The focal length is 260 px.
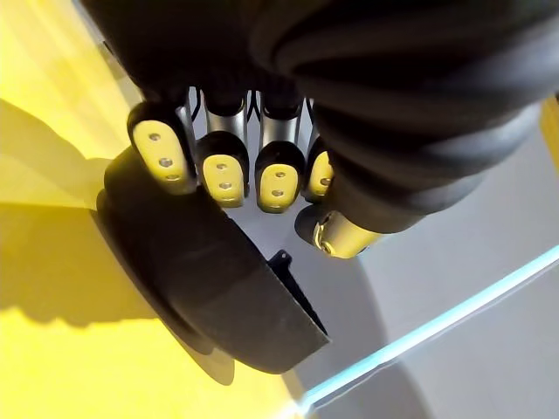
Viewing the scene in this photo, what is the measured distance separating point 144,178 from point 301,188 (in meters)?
0.062

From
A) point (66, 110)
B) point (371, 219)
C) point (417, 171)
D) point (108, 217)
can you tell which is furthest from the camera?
point (66, 110)

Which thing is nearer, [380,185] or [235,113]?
[380,185]

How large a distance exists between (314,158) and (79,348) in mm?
83

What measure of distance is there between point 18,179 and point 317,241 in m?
0.104

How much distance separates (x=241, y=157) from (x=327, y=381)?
805mm

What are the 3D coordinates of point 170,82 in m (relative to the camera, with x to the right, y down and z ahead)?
(-0.027, -0.032, 0.061)

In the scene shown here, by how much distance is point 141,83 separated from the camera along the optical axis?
6.3 centimetres

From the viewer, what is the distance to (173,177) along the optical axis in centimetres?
9.2

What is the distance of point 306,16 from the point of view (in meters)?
0.040

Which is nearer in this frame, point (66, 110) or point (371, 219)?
point (371, 219)

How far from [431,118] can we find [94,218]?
4.36 inches

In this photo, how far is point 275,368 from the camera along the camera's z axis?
122mm

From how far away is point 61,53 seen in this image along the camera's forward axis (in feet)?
0.592

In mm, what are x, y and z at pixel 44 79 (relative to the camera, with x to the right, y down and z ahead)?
(-139, -80, 151)

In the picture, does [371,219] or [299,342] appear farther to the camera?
[299,342]

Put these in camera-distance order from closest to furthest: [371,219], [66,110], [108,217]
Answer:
[371,219] < [108,217] < [66,110]

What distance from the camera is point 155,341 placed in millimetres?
100

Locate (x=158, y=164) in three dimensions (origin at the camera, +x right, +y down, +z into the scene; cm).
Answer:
(-4.1, -1.8, 8.6)

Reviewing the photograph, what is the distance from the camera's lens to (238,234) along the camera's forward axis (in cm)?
10.5

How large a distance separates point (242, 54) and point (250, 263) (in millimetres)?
71

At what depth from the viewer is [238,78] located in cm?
6.1

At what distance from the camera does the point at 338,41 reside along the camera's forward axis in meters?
0.040
